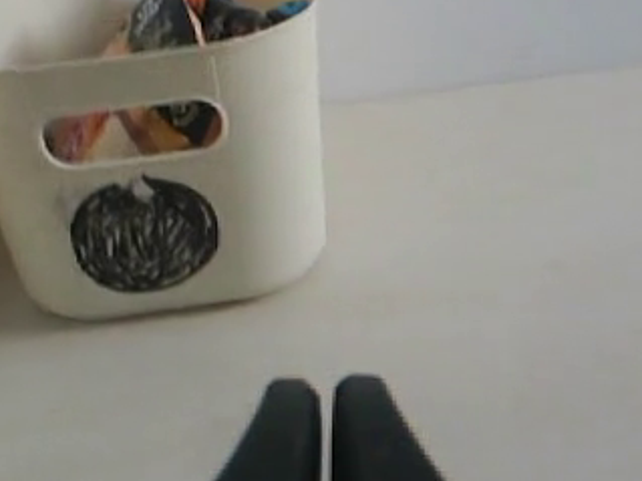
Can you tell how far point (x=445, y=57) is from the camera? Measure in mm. I'd say 671 millimeters.
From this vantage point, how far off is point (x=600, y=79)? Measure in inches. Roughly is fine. About 26 inches from the camera.
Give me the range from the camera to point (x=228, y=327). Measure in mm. The camera is 477 millimeters from point (x=228, y=327).
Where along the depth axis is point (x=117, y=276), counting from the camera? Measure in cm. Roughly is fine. That's 47 centimeters.
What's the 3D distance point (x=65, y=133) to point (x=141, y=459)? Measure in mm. Looks like 148 millimeters.
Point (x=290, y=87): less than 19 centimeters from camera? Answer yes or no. No
